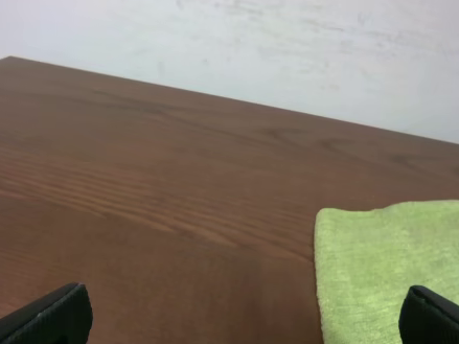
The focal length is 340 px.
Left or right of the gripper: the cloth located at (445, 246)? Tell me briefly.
Right!
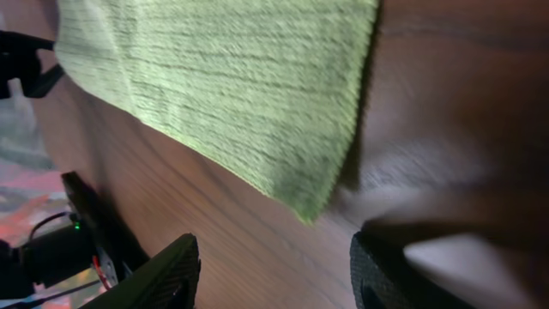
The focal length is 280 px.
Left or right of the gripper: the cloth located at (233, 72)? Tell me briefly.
Left!
